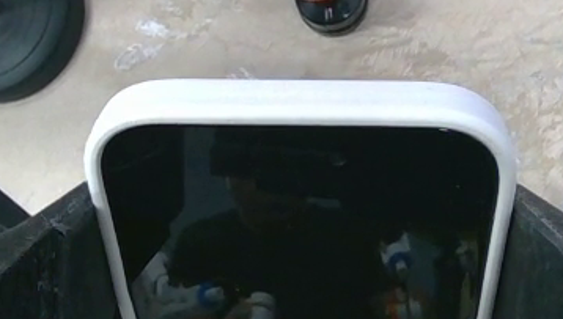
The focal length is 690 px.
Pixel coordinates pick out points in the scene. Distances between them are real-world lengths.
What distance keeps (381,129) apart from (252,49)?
30.6 centimetres

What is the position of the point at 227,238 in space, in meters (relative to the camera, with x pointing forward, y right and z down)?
(0.125, -0.010, 0.014)

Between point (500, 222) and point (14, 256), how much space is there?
0.08 m

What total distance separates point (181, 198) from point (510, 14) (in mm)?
304

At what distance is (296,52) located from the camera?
400 millimetres

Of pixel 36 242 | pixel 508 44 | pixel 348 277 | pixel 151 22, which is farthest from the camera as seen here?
pixel 151 22

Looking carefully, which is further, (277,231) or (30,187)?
(30,187)

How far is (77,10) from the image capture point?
1.406 feet

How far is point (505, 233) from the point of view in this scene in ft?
0.39

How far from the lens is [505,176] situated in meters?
0.11

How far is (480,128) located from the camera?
4.22 inches

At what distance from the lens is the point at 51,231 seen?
109 mm

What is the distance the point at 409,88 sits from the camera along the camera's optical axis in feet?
0.37

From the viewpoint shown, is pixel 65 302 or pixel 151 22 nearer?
pixel 65 302

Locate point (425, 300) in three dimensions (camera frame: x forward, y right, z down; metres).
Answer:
(0.129, 0.027, 0.026)

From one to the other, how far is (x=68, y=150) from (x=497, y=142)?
1.183ft

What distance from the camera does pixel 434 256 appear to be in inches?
4.84

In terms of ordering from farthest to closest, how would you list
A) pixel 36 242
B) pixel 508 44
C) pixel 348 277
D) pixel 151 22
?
pixel 151 22, pixel 508 44, pixel 348 277, pixel 36 242

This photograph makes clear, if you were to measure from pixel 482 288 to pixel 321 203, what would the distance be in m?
0.04

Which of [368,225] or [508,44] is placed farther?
[508,44]

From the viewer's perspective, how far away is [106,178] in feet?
0.40

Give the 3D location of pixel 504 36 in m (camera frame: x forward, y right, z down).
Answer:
(0.373, 0.124, -0.069)
